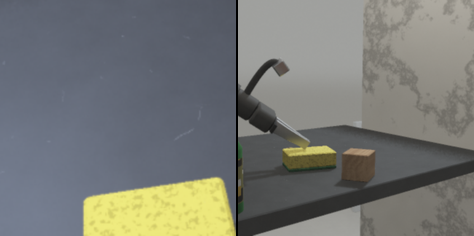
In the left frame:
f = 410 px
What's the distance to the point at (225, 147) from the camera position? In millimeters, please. 234 mm.
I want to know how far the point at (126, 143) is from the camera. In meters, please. About 0.249 m from the camera.
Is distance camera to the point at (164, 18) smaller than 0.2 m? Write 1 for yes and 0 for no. 0
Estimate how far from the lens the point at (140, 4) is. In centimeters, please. Roughly 34.0 cm from the viewpoint.
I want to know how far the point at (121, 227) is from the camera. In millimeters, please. The depth is 174 mm.
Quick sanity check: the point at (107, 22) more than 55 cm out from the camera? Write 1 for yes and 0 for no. 0
